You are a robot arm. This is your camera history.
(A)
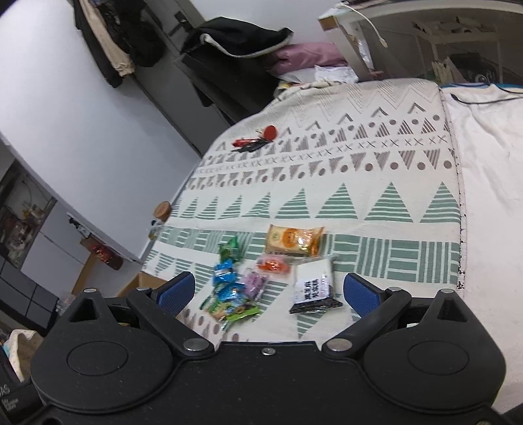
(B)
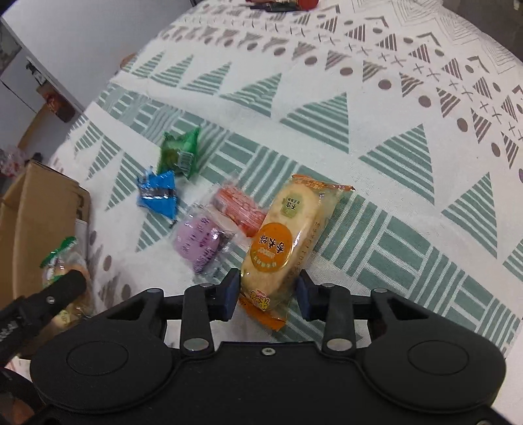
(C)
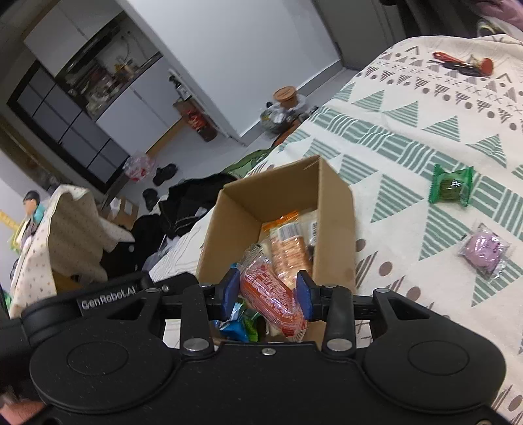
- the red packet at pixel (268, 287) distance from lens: 0.13 m.
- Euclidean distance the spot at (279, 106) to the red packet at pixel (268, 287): 1.30 m.
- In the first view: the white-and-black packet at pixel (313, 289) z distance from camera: 0.29 m.
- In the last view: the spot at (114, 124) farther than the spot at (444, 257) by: 1.71 m.
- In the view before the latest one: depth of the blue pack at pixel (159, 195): 0.21 m.
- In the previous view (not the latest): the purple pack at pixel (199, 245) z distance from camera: 0.18 m.
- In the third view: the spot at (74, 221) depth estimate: 0.73 m.
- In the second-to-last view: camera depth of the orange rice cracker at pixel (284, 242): 0.13 m.
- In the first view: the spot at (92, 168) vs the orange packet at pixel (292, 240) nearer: The orange packet at pixel (292, 240).
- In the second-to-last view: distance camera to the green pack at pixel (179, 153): 0.21 m.
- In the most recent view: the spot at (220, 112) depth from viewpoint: 1.26 m.
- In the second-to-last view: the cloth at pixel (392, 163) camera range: 0.18 m.
